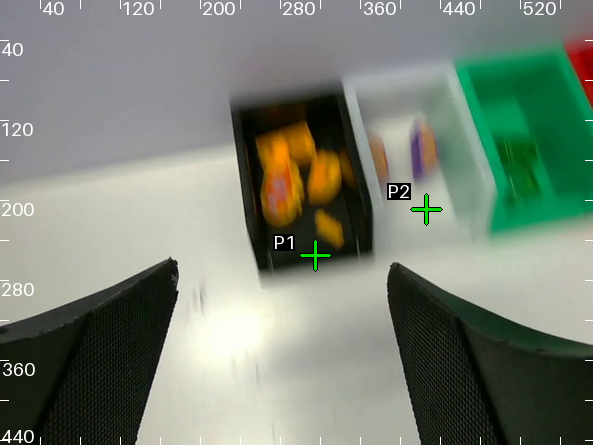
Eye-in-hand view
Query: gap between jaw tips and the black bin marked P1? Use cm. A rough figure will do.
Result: 23 centimetres
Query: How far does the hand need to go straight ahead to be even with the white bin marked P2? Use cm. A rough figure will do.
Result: 20 centimetres
